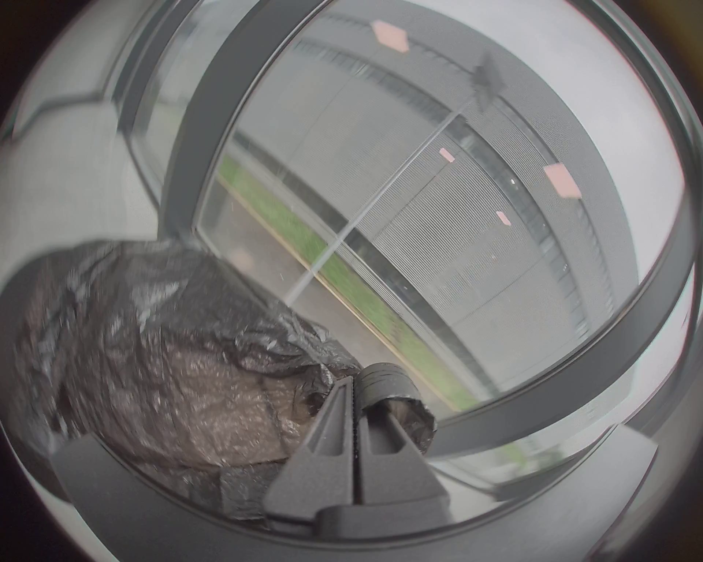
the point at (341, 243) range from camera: 623mm.
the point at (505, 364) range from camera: 514mm.
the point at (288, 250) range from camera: 649mm.
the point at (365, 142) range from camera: 426mm.
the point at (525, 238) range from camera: 401mm.
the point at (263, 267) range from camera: 640mm.
